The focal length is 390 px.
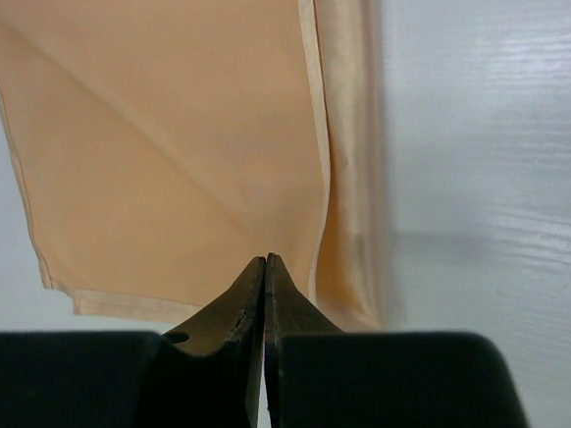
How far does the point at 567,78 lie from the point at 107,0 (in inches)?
9.09

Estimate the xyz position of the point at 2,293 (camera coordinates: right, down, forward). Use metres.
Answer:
(-0.239, 0.067, 0.321)

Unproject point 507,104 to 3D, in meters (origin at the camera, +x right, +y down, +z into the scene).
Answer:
(0.094, -0.046, 0.165)

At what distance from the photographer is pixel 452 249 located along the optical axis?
0.616 feet

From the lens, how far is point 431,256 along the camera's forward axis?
19.2cm

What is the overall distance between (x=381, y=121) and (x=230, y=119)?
7.9 centimetres

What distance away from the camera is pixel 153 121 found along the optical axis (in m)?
0.224

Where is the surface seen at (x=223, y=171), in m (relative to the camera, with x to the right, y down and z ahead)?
(-0.035, -0.024, 0.217)

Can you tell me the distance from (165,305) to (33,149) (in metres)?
0.142

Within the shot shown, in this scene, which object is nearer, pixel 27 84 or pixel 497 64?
pixel 497 64

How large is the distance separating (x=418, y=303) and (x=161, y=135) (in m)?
0.170

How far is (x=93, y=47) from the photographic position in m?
0.226

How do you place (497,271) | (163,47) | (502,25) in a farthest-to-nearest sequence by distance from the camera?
(163,47) → (497,271) → (502,25)

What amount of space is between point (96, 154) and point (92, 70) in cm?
5.1

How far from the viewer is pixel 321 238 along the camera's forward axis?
0.206 metres

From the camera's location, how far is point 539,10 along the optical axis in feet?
0.502

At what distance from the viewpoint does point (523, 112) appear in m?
0.163

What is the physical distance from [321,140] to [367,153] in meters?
0.024

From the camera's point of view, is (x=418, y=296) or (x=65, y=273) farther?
(x=65, y=273)

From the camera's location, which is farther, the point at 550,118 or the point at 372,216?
the point at 372,216

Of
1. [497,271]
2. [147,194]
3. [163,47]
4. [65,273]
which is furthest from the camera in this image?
[65,273]

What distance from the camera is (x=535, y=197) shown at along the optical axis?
0.170m

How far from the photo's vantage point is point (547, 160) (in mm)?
165
